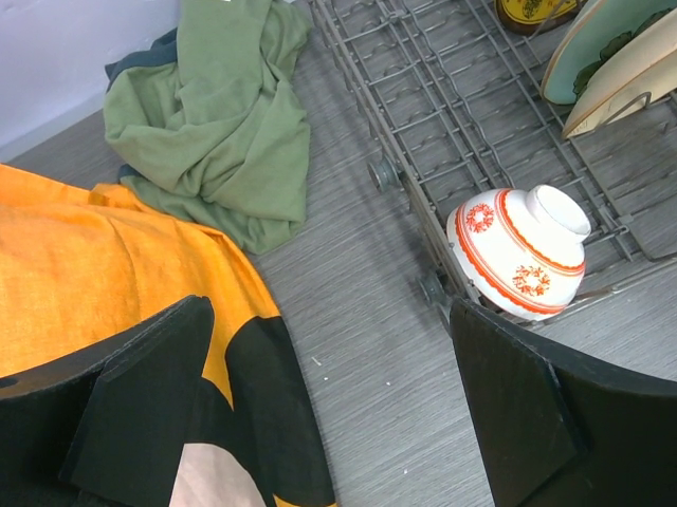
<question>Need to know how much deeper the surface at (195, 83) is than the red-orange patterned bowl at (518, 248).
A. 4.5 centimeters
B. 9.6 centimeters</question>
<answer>B</answer>
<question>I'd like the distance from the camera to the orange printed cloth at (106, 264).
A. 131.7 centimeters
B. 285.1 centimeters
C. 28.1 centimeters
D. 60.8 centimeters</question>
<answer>C</answer>
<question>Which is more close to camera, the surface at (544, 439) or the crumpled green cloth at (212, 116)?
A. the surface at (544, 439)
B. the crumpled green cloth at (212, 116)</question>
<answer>A</answer>
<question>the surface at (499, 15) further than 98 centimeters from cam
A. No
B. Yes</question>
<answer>A</answer>
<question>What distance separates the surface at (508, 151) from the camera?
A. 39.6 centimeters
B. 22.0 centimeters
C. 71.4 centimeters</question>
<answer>A</answer>
